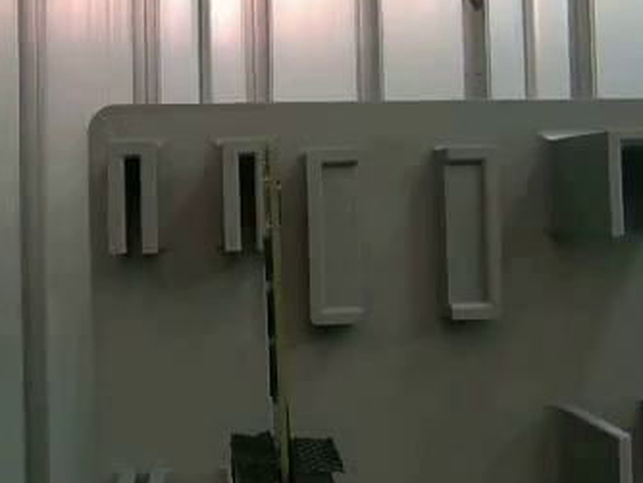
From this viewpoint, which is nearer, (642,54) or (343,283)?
(343,283)

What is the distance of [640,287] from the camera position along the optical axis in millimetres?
287

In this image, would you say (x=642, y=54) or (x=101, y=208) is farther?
(x=642, y=54)

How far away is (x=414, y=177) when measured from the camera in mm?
268

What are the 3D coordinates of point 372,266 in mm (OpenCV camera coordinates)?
(17, 8, 268)

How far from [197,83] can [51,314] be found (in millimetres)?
95

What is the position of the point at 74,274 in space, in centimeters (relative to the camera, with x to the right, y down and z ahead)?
(-8.5, 1.1, 25.6)

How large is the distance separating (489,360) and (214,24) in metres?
0.15

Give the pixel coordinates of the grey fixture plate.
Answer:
(426, 378)

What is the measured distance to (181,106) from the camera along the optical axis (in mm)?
253

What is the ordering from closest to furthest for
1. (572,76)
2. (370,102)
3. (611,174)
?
1. (611,174)
2. (370,102)
3. (572,76)

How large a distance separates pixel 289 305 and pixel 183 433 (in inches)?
2.22

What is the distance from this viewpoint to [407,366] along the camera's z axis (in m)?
0.27

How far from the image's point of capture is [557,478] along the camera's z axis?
28.2 centimetres

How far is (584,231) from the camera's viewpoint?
0.842 feet

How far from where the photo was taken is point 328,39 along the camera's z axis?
0.27 m

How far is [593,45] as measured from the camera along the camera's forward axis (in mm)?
286

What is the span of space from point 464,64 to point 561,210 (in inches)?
2.46
